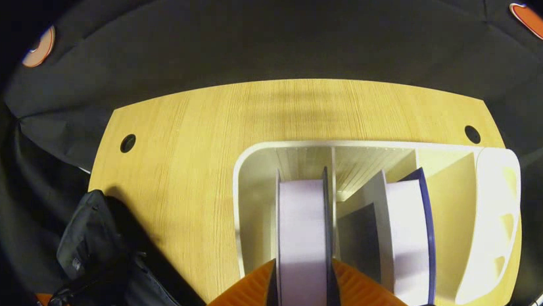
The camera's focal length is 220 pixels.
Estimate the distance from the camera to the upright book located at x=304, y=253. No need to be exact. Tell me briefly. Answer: 11 cm or so.
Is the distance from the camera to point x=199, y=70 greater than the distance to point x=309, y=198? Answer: yes
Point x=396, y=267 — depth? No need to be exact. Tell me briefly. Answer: It's 8 cm away.
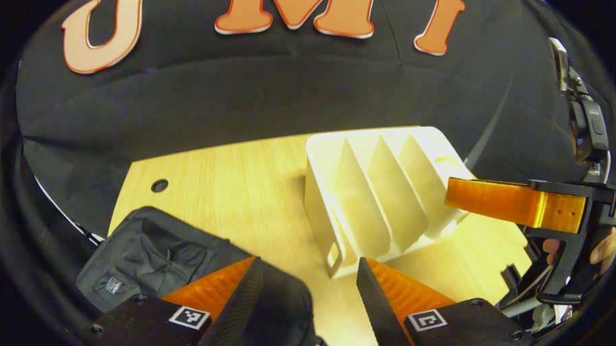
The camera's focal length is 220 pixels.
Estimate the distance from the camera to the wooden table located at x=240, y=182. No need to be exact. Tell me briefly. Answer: 54 cm or so.
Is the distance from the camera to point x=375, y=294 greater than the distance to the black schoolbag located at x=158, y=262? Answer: no
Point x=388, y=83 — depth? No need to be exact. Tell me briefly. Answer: It's 59 cm away.
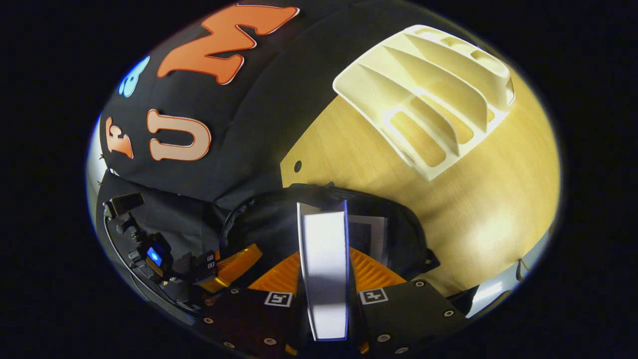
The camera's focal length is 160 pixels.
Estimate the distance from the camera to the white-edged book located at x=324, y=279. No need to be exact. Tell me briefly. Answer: 10 cm or so.
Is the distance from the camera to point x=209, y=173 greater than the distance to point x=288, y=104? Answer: yes
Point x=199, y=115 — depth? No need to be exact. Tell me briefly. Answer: It's 37 cm away.
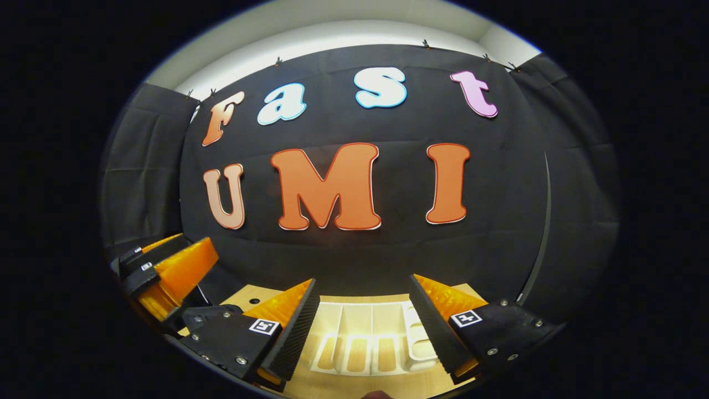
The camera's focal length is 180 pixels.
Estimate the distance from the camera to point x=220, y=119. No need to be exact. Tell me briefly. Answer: 58 cm or so.
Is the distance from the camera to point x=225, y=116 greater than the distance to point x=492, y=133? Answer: yes
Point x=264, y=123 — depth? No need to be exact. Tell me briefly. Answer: It's 56 cm away.
